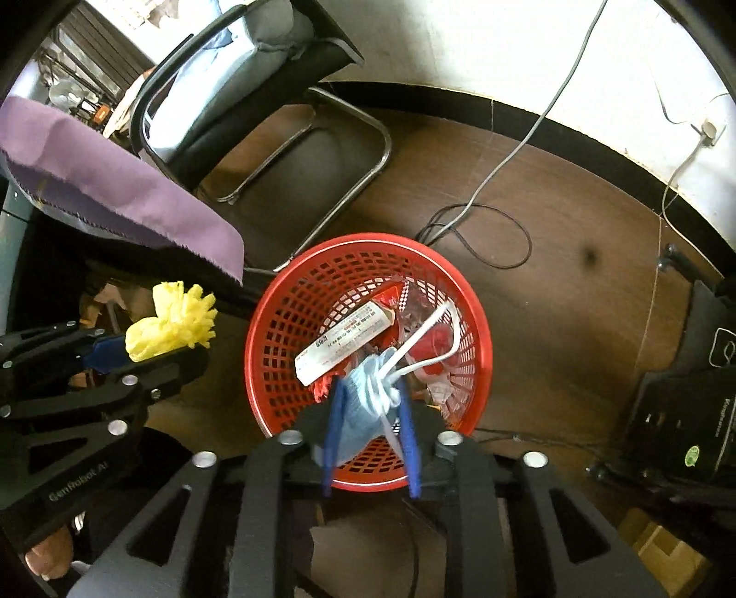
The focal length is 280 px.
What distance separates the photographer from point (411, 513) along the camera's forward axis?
1.733 ft

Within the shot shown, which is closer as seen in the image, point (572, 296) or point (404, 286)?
point (404, 286)

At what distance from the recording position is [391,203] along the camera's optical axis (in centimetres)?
70.8

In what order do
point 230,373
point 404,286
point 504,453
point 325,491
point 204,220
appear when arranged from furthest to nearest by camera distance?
point 230,373, point 504,453, point 404,286, point 204,220, point 325,491

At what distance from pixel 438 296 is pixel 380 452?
0.148 m

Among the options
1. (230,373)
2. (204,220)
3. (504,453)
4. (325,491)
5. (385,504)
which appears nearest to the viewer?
(325,491)

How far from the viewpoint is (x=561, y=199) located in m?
0.565

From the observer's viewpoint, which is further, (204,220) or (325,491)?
(204,220)

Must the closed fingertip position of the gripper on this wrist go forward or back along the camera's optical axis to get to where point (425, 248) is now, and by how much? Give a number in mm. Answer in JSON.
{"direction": "forward", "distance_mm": 72}

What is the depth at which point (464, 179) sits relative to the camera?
2.166 ft

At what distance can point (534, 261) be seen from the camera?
0.562m

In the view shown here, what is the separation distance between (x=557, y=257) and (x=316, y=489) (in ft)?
2.238

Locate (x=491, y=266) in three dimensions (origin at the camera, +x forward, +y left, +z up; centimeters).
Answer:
(59.4, -27.5, 10.7)

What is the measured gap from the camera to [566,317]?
1.687 feet

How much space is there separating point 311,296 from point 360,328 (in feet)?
0.199

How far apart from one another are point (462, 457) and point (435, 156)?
0.815m

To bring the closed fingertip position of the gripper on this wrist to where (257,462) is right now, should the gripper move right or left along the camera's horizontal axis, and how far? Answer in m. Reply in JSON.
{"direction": "left", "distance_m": 0.033}

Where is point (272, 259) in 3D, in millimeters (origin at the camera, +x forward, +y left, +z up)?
(794, 287, 160)

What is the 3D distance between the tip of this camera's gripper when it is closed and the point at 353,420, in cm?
1.9

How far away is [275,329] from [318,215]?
60.3cm

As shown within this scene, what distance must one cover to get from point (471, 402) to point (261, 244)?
815mm

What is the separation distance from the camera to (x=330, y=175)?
80.4cm

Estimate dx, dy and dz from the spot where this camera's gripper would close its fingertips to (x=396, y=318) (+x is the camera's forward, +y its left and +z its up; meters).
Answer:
(0.127, -0.023, 0.033)

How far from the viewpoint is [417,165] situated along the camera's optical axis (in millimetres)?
712

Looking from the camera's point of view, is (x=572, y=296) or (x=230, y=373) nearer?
(x=572, y=296)

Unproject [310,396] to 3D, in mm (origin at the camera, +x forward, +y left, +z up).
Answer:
(282, 61, -86)

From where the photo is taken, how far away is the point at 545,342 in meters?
0.520
